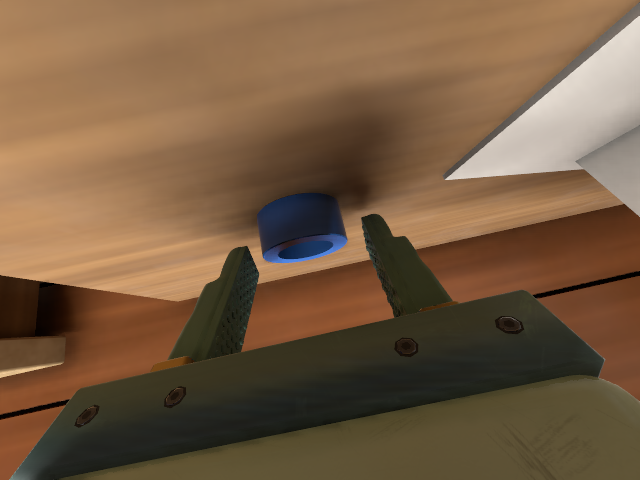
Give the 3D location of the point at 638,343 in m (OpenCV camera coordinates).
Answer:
(0.346, 0.112, 0.302)

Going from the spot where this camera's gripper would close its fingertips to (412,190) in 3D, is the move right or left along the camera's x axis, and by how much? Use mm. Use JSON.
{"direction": "right", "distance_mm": 59}

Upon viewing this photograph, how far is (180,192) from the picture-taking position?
0.359ft

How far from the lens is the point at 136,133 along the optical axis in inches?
3.04

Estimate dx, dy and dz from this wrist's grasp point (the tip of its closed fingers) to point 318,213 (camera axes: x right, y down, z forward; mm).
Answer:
(6, -16, -23)

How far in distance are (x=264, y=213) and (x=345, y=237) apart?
0.137 ft

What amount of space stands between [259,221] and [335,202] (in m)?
0.040

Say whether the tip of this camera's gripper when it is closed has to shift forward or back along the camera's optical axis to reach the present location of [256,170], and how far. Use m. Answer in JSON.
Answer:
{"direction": "back", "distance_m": 0.046}

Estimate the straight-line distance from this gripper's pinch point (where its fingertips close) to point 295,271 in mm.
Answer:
149

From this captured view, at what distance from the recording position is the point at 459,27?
6.8cm

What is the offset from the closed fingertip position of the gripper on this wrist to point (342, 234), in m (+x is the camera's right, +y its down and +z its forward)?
(0.018, -0.006, -0.017)

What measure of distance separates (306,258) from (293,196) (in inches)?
1.76

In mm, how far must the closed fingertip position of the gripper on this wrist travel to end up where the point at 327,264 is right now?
148

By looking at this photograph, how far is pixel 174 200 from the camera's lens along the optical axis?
11.4cm

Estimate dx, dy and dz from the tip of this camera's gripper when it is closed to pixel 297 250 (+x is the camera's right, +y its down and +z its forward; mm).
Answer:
(-6, 2, 7)

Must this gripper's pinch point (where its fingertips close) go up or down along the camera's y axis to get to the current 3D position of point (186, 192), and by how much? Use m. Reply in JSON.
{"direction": "up", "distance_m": 0.023}

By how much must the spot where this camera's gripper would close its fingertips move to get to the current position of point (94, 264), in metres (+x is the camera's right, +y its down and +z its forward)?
(-0.124, 0.011, 0.008)

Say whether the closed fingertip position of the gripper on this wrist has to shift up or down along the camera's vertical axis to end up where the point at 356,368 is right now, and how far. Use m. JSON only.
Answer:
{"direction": "down", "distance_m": 0.022}

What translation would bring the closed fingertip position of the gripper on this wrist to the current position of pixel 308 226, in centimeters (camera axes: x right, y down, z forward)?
(0.1, -1.0, -2.7)

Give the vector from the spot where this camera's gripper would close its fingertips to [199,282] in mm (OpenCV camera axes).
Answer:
(-104, 35, 101)
